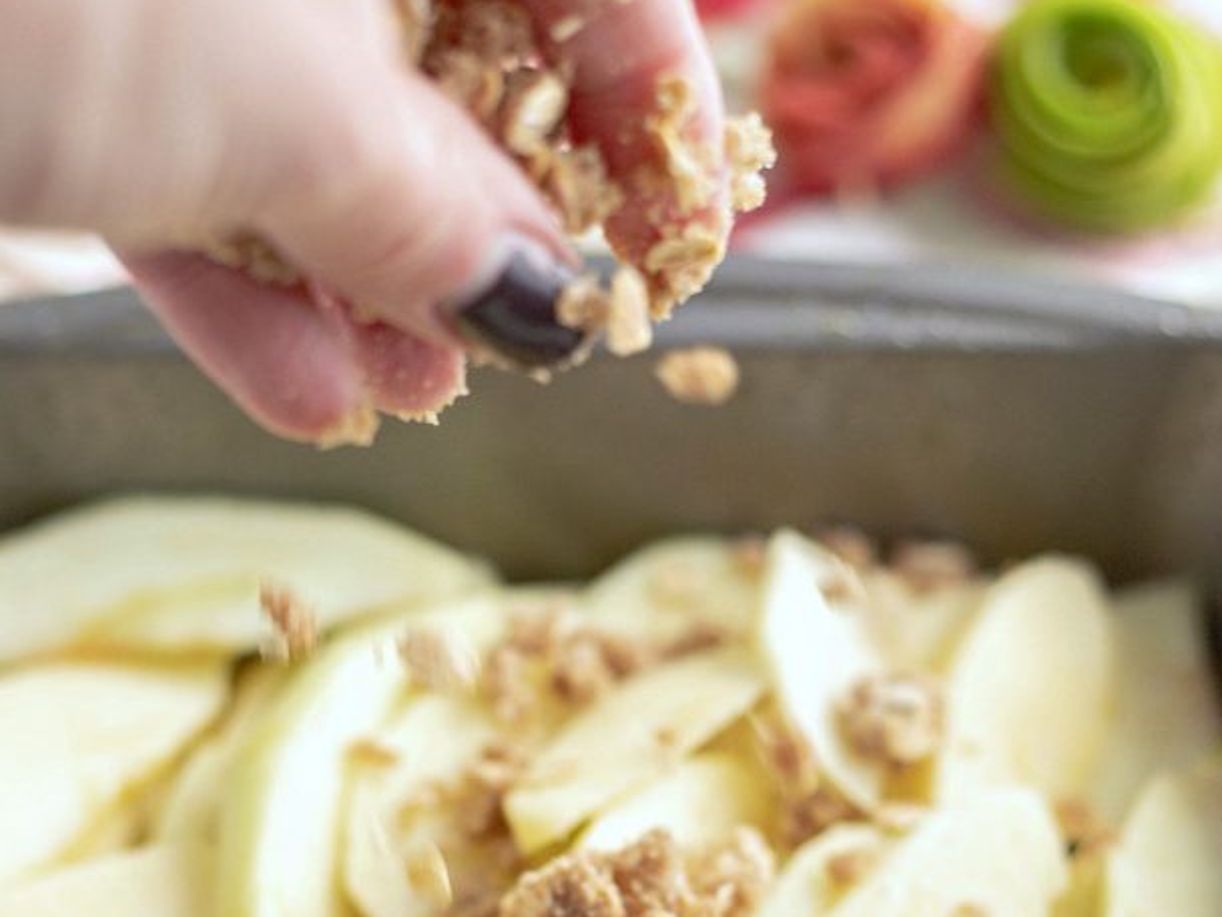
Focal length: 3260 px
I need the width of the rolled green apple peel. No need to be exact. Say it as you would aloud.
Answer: four centimetres
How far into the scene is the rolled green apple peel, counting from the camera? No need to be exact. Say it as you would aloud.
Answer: fifty-eight centimetres
